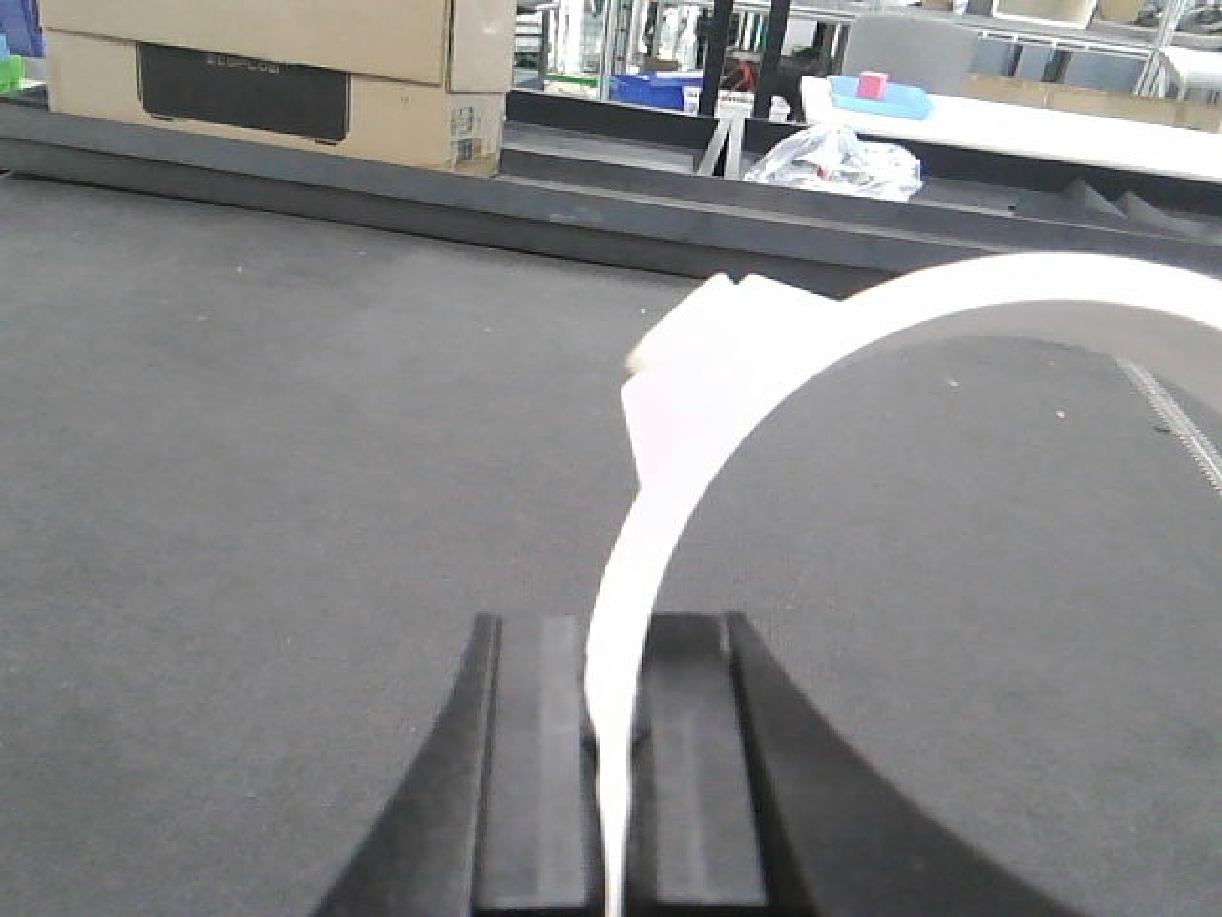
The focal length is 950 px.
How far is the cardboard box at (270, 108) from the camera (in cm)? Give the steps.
Actual size ≈ 8.7 cm
Endpoints: (265, 143), (277, 63)
Apparent size = √((277 - 265)² + (143 - 63)²) = 81 px
Depth = focal length × actual size / apparent size = 950 × 8.7 / 81 = 102.0 cm
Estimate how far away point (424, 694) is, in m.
0.50
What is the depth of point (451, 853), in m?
0.08
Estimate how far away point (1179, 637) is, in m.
0.60
